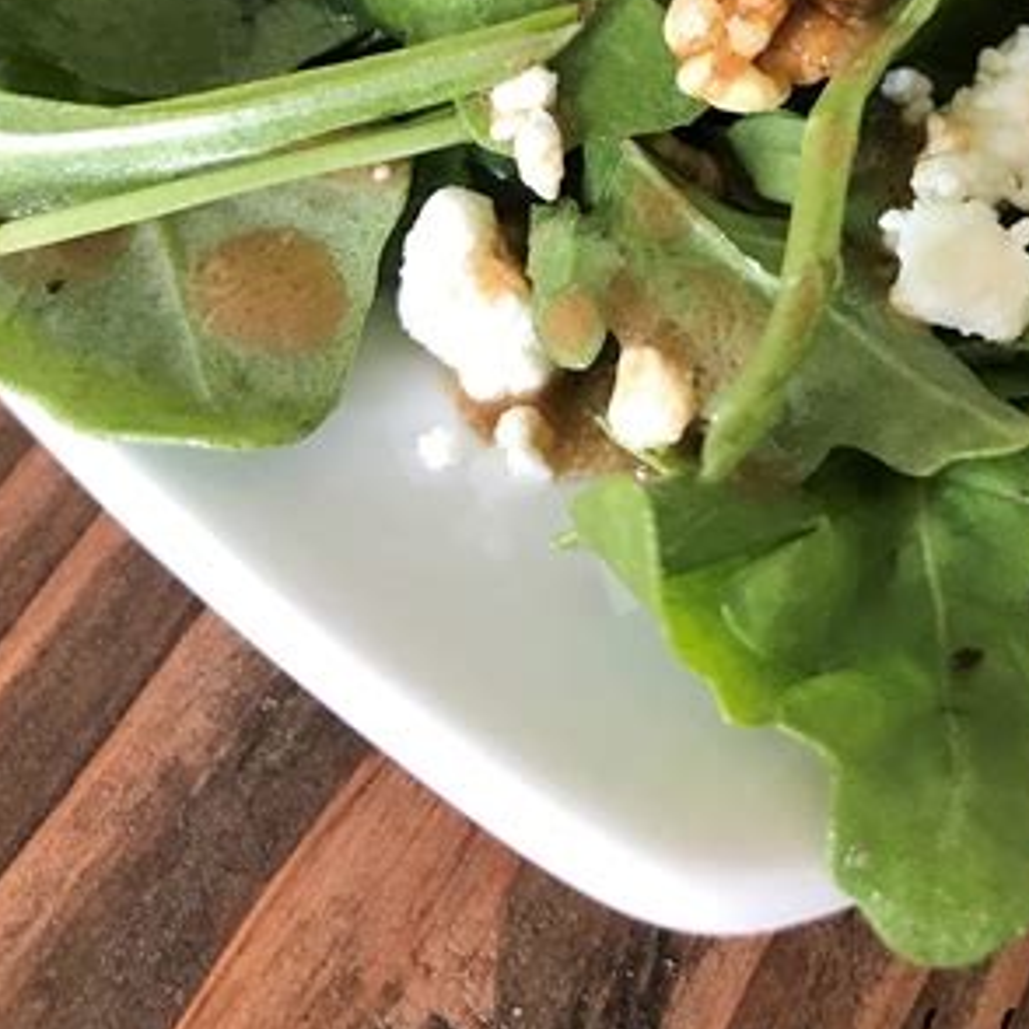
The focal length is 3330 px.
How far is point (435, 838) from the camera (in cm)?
24.7
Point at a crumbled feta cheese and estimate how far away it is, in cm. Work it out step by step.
Position in the image: (470, 299)
Edge pixels: (432, 197), (505, 397)
Apparent span = √((505 - 432)² + (397 - 197)²) = 213 px
Real span ≈ 1.5 cm
Distance = focal length · real span / apparent span = 3330 · 1.5 / 213 = 23.5 cm
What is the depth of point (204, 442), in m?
0.23
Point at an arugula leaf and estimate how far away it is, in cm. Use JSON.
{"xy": [925, 652], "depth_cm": 22.4}
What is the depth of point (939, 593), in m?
0.23
